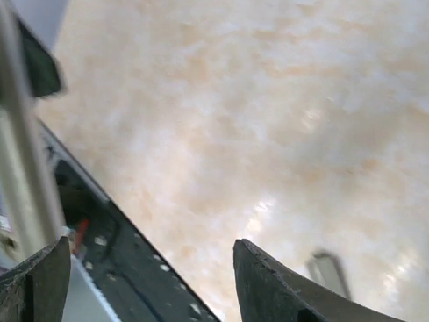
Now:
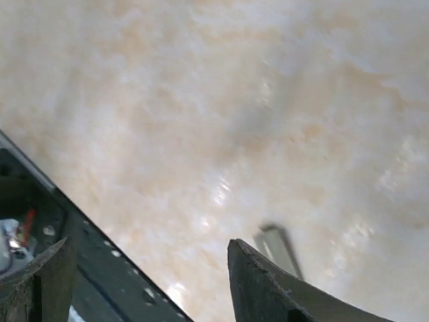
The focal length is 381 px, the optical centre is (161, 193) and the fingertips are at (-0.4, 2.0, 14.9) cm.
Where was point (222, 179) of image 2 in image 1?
[276, 205]
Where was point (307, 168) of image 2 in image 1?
[364, 201]
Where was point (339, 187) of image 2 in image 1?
[396, 221]
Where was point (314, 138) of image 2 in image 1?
[373, 172]
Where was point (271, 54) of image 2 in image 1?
[334, 91]
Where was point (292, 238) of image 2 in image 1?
[345, 268]
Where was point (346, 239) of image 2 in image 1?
[401, 272]
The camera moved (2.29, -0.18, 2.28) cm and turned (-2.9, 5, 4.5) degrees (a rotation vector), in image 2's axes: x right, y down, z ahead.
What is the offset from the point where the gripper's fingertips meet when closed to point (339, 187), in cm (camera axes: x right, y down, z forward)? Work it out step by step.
Same point in image 1: (396, 221)
Lens distortion: small, but the shift is too small to rely on once the turn is undone
Estimated depth: about 27.9 cm
Right of the camera = (x - centre x) * depth / focal length = (339 - 161) * 27.9 / 381 = 13.0 cm
Down from the camera = (y - centre y) * depth / focal length = (187 - 193) * 27.9 / 381 = -0.4 cm
Offset = (right, down, depth) - fingertips = (13.0, -0.4, 27.9) - (-0.4, 2.0, 14.9) = (13.4, -2.4, 13.0) cm
Between the fingers? no
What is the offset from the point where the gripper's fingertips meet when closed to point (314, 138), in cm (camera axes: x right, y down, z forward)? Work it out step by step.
Same point in image 1: (373, 172)
Lens distortion: small, but the shift is too small to rely on once the turn is undone
Estimated depth: about 28.9 cm
Right of the camera: about 11.7 cm
Down from the camera: about -4.3 cm
Offset = (right, down, depth) - fingertips = (11.7, -4.3, 28.9) - (-0.4, 2.0, 14.9) = (12.1, -6.3, 14.0) cm
Between the fingers? no
